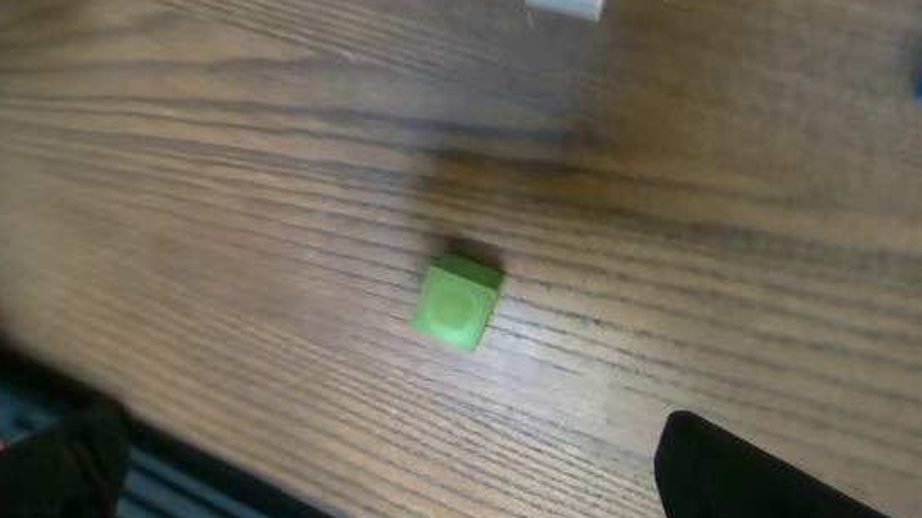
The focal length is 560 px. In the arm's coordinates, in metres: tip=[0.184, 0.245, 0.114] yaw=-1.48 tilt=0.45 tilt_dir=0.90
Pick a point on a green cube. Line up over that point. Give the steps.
Green cube: at (456, 303)
Going straight down, the gripper lands at: (489, 305)
Gap right in the picture ≈ -0.012 m
Gap up in the picture ≈ 0.000 m
Picture right, in the arm's axes = (cos(yaw), sin(yaw)) = (cos(-1.48), sin(-1.48)) = (0.091, -0.996)
Picture up, in the arm's axes = (-sin(yaw), cos(yaw)) = (0.996, 0.091)
Move = gap right × picture right + gap up × picture up = -0.012 × (0.091, -0.996) + 0.000 × (0.996, 0.091) = (-0.001, 0.012) m
Target = tip + move = (0.184, 0.245) + (-0.001, 0.012) = (0.183, 0.257) m
Length of the move = √((-0.001)² + 0.012²) = 0.012 m
Lined up to begin with (within 0.02 m)? 0.012 < 0.02, so yes
